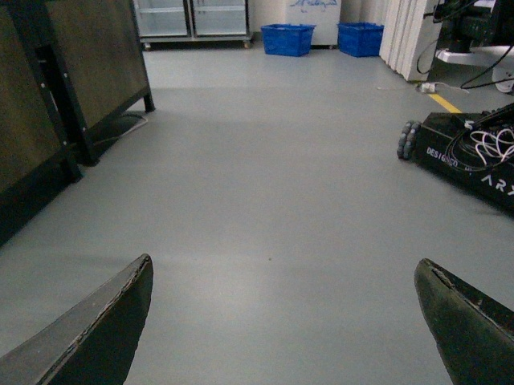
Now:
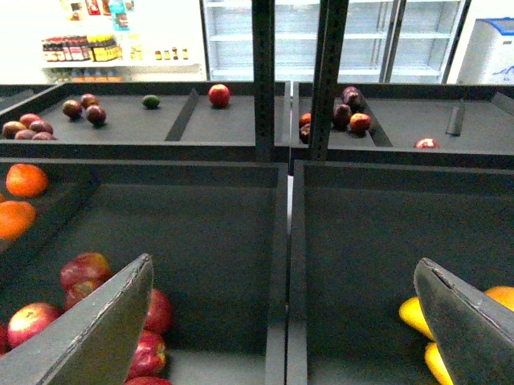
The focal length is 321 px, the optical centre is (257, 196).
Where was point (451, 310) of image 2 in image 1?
on the gripper
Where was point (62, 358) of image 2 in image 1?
on the gripper
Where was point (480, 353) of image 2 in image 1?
on the gripper
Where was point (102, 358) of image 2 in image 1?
on the gripper
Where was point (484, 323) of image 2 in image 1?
on the gripper
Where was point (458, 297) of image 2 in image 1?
on the gripper
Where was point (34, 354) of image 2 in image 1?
on the gripper
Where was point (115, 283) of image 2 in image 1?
on the gripper
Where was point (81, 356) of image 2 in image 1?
on the gripper
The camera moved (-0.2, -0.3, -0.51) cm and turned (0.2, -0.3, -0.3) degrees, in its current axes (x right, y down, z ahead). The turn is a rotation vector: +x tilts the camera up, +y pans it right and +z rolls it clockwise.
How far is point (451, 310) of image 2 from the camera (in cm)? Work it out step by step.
Same point in image 1: it moves with the camera, so can't triangulate
Estimated depth: about 8.4 cm
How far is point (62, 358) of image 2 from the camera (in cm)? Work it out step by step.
Same point in image 1: it moves with the camera, so can't triangulate
Estimated depth: about 6.1 cm
